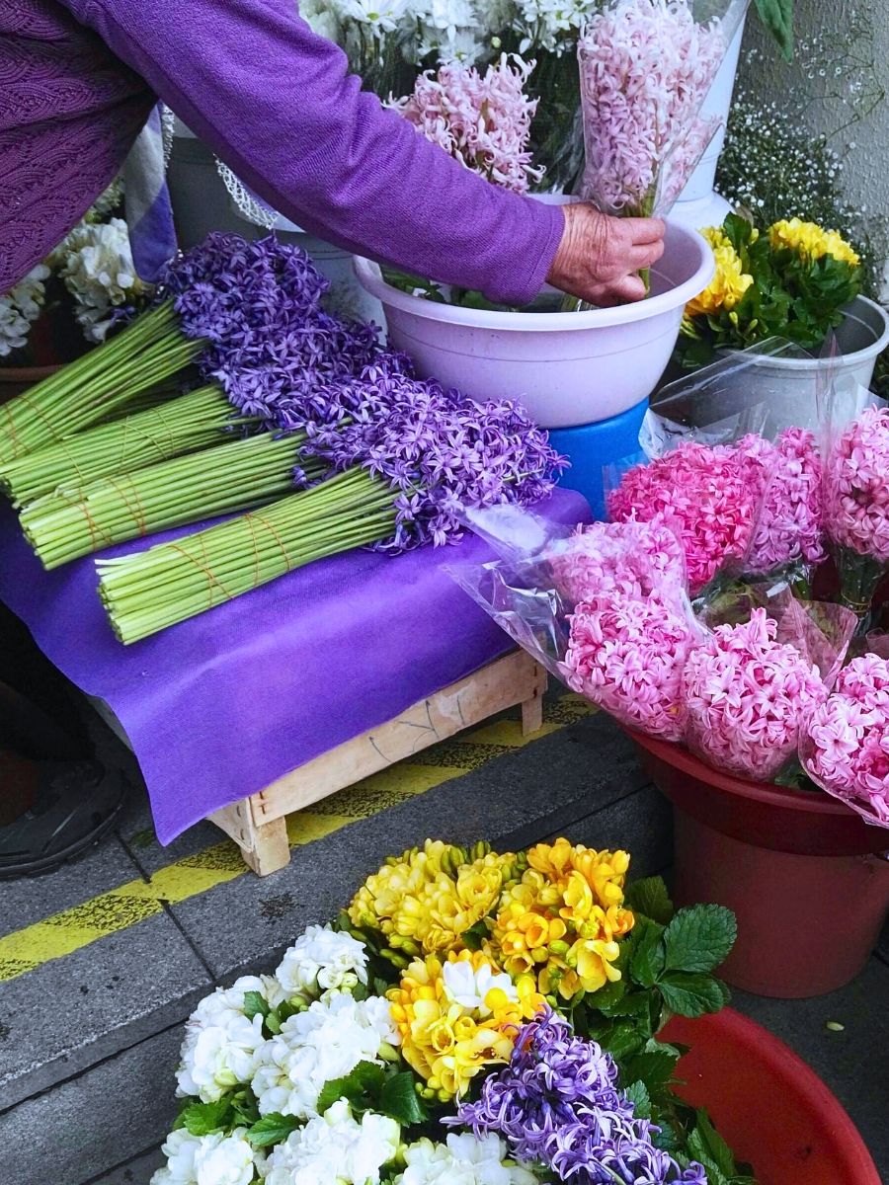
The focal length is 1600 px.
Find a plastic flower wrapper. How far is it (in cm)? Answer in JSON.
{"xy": [592, 610], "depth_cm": 149.0}
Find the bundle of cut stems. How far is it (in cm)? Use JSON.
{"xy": [243, 553], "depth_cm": 166.1}
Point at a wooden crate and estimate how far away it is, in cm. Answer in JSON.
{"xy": [380, 752], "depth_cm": 179.8}
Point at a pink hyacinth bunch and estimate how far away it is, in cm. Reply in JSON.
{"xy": [748, 698], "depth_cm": 140.2}
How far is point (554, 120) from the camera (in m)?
1.957
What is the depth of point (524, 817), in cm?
182.7
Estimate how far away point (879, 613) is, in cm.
168.4
